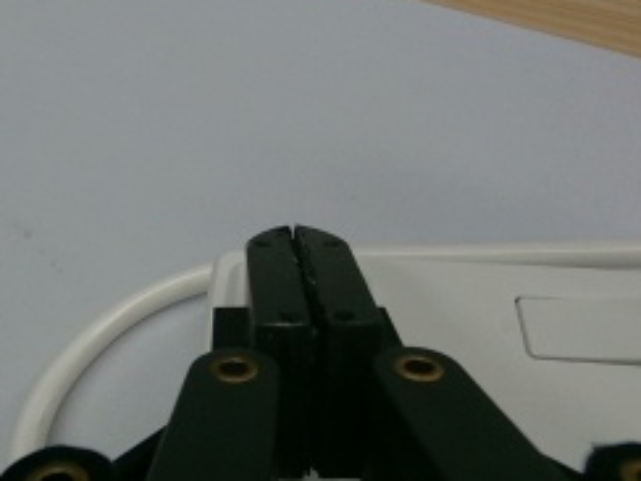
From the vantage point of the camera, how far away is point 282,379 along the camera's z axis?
76 mm

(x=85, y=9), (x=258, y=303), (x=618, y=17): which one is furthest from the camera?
(x=618, y=17)

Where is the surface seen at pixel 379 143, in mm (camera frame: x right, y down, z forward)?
(18, -31, 186)

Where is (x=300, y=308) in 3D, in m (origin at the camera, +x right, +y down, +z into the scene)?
(-0.003, 0.010, 0.081)

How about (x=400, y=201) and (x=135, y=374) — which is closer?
(x=135, y=374)

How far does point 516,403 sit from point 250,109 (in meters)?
0.130

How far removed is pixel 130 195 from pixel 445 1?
0.636ft

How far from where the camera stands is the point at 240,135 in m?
0.185

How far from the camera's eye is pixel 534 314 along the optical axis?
4.60 inches

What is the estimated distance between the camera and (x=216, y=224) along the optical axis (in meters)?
0.161

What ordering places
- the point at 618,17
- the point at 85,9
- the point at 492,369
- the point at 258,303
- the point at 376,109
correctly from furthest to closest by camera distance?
the point at 618,17 > the point at 85,9 > the point at 376,109 > the point at 492,369 > the point at 258,303

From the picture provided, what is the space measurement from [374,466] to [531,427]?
3.5cm

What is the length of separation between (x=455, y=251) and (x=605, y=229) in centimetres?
5.3

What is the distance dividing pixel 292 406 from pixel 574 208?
0.125 metres

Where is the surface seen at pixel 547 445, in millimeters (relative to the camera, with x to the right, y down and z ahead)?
(32, 29, 87)

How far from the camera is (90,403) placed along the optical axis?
124mm

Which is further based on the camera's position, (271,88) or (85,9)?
(85,9)

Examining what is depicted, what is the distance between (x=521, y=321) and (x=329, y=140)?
3.61 inches

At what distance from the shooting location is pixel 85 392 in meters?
0.125

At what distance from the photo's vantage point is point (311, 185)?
172 millimetres

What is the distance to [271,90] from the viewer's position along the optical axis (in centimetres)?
20.1

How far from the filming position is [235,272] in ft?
0.339
